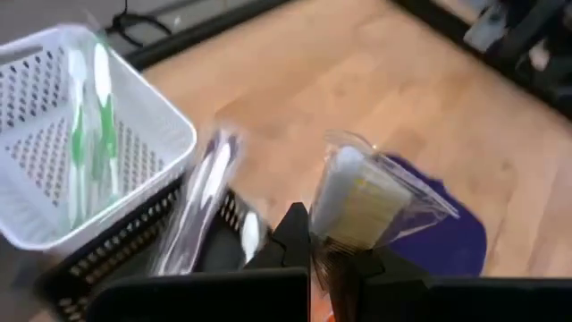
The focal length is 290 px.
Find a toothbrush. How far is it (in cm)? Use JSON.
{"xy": [76, 61], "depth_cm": 26.6}
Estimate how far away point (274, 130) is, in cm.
38.3
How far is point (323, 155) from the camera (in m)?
0.38
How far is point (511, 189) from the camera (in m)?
0.42
